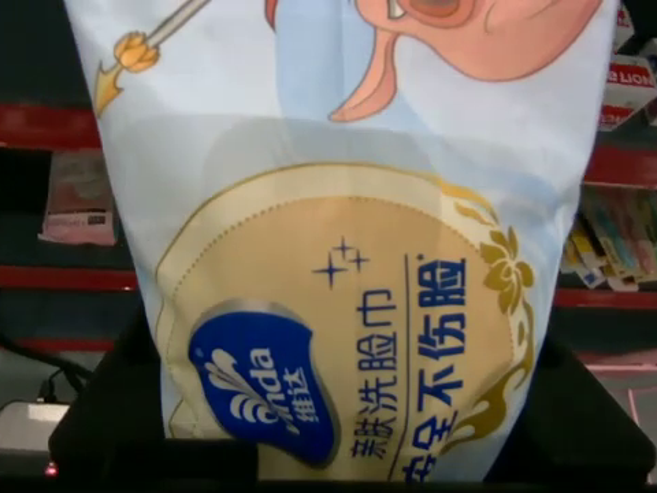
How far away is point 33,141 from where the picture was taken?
1.195 feet

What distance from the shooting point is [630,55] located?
1.550ft

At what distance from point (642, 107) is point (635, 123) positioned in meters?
0.038

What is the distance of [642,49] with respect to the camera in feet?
1.557

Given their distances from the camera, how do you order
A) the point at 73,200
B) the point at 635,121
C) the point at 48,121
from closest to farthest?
the point at 48,121
the point at 635,121
the point at 73,200

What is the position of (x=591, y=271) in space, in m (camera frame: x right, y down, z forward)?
(0.480, 0.047, 0.873)

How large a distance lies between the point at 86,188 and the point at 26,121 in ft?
1.314

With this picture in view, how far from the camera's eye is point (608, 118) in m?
0.434

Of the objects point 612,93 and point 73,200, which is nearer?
point 612,93

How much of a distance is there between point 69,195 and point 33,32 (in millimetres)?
394

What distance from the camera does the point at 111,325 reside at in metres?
1.044

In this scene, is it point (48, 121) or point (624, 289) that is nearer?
point (48, 121)

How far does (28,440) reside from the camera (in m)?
0.864

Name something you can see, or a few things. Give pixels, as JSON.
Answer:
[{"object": "tall light-blue tissue pack", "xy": [357, 274]}]

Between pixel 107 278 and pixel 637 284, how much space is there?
0.959 m

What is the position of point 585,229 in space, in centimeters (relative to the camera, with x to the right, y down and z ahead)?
(47.8, -3.2, 89.1)

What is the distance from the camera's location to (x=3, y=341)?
97.8 cm

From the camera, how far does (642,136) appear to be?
0.457 meters
